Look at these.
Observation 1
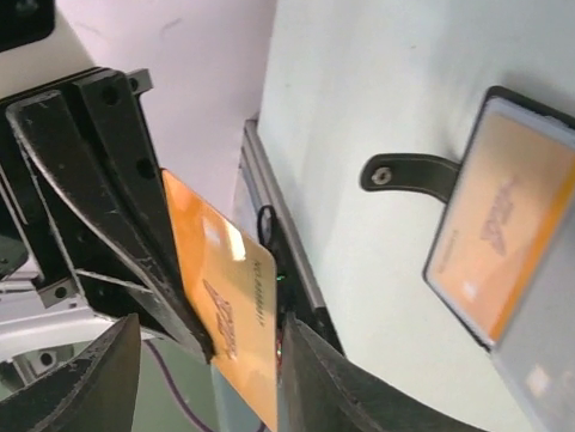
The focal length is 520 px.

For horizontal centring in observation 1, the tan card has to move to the left.
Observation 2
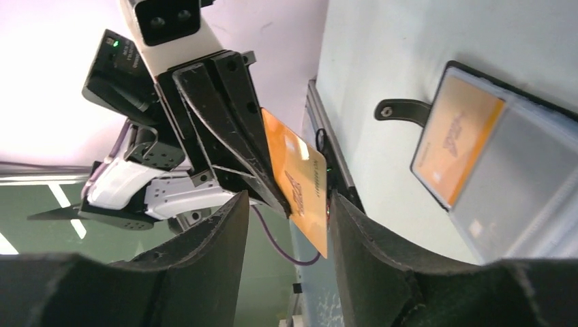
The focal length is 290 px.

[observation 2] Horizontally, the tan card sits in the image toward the right.
